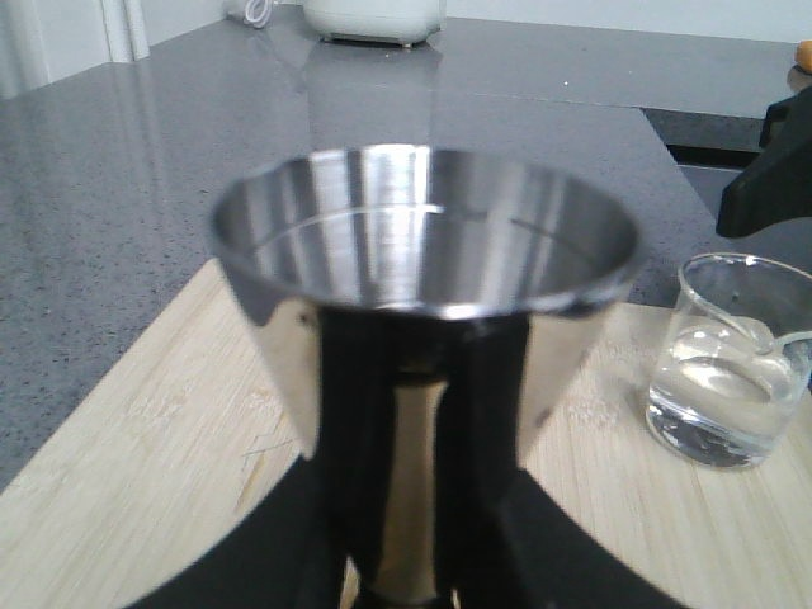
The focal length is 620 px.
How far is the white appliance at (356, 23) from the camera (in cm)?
91.8
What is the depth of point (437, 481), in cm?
6.9
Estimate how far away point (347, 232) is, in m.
0.09
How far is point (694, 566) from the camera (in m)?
0.18
